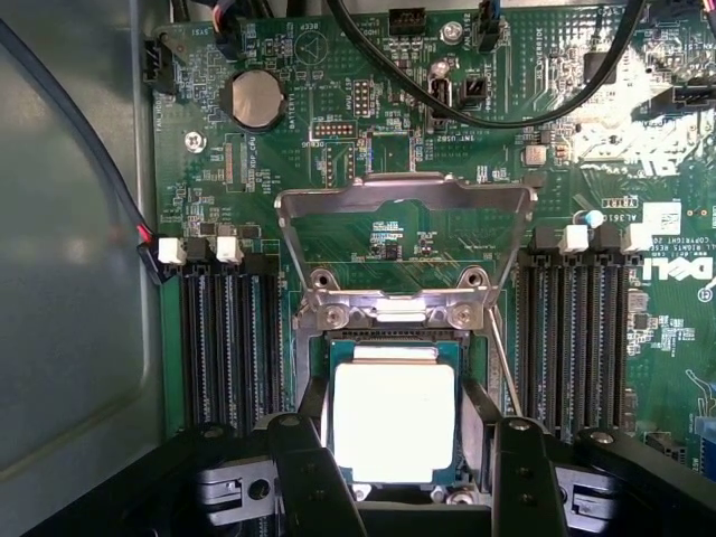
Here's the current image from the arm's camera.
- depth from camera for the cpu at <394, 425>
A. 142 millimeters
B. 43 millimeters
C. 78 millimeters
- A. 142 millimeters
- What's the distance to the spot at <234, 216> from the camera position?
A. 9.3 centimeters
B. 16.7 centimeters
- B. 16.7 centimeters
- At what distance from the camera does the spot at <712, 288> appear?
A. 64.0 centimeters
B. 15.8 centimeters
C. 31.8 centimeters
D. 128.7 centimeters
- B. 15.8 centimeters
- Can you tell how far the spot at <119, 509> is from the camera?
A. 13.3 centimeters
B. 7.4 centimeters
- B. 7.4 centimeters
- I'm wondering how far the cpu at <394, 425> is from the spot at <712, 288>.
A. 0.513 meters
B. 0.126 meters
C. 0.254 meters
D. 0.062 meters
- B. 0.126 meters
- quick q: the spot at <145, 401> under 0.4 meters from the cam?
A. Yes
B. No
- A. Yes
